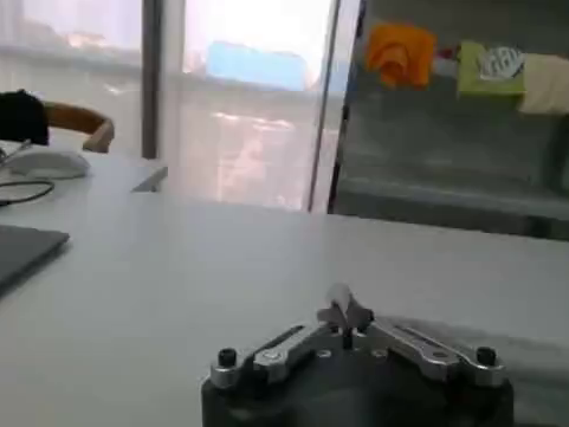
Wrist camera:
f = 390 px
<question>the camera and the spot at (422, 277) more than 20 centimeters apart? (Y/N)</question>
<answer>Y</answer>
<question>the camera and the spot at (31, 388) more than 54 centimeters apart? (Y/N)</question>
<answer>N</answer>
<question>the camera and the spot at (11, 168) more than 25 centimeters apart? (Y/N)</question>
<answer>Y</answer>
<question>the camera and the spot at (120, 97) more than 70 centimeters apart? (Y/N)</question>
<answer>Y</answer>
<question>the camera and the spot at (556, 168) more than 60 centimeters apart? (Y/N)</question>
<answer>Y</answer>
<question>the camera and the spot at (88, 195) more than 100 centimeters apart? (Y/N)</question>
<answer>N</answer>
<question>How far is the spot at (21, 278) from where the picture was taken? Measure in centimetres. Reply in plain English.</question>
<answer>About 33.3 centimeters.</answer>
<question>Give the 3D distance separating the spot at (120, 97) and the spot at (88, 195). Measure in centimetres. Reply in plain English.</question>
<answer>That's roughly 128.4 centimeters.</answer>
